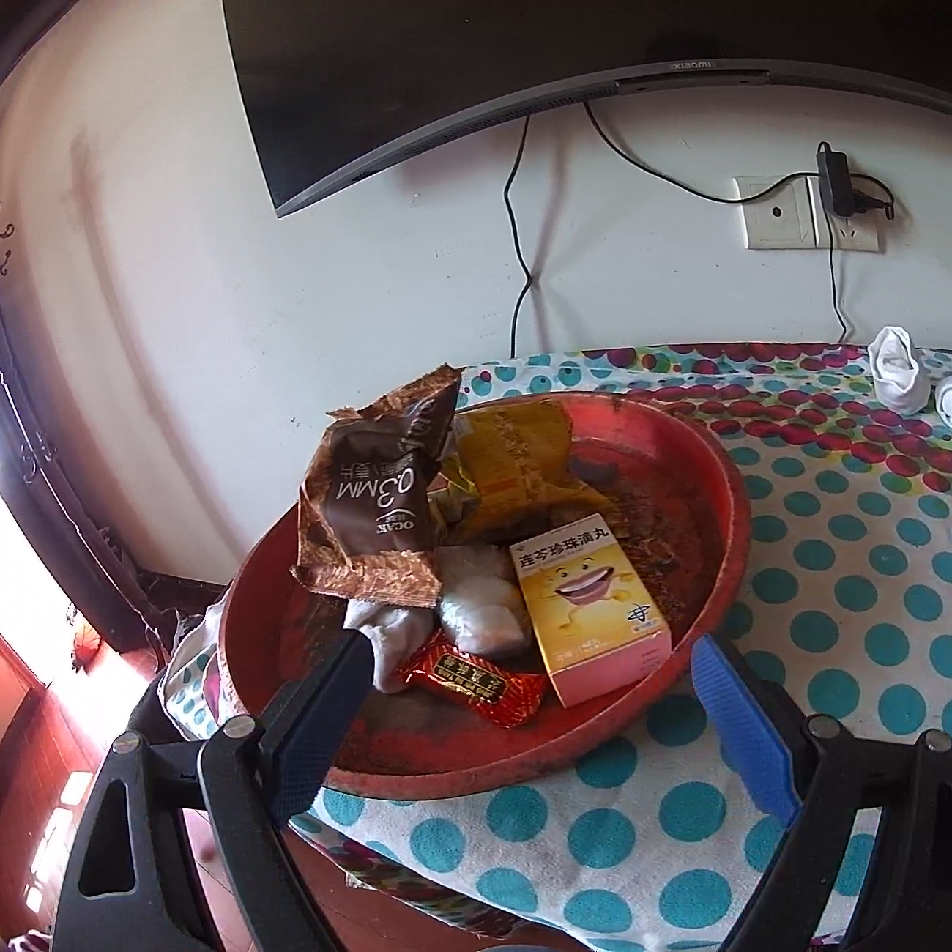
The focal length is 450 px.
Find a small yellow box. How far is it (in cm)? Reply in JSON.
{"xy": [602, 633], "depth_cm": 17.3}
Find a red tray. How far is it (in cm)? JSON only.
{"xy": [414, 745], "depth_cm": 18.0}
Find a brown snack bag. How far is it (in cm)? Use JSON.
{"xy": [365, 523], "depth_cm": 20.8}
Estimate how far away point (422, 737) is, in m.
0.183
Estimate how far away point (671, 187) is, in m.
0.381
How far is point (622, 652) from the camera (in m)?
0.166
